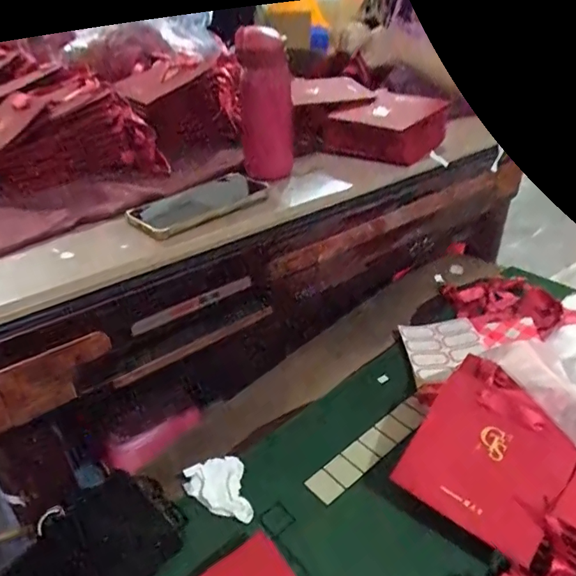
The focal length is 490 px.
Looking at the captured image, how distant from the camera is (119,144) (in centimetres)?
65.2

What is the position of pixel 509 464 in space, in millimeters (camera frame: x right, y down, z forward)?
(217, 173, 482)

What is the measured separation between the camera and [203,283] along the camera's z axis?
0.526 meters

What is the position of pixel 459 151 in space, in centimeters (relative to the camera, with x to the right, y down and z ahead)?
(26.3, -20.9, 75.8)

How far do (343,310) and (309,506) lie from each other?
287 mm

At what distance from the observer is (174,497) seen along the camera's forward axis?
1.779ft

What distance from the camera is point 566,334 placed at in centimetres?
75.6

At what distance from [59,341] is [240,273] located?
196 millimetres

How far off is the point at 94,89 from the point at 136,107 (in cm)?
6.0

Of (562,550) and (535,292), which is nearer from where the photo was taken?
(562,550)

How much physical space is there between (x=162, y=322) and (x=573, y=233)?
1.971m

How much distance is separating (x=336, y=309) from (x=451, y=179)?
0.825 feet

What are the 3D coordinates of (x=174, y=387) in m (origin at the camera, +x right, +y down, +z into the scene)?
(-0.130, 0.113, 0.564)

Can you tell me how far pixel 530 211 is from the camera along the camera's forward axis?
201.4cm

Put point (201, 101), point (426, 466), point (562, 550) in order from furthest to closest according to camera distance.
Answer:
point (201, 101) → point (426, 466) → point (562, 550)

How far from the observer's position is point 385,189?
2.136 feet

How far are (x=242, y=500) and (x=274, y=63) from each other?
0.511 metres

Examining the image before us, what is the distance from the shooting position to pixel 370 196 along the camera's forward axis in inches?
25.15

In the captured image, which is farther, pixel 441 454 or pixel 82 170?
pixel 82 170

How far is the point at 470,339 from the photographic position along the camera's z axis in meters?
0.732

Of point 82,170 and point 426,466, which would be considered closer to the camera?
point 426,466

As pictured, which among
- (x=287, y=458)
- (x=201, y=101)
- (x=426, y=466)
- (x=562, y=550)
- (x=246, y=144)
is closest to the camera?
(x=562, y=550)

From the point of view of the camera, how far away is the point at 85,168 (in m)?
0.682
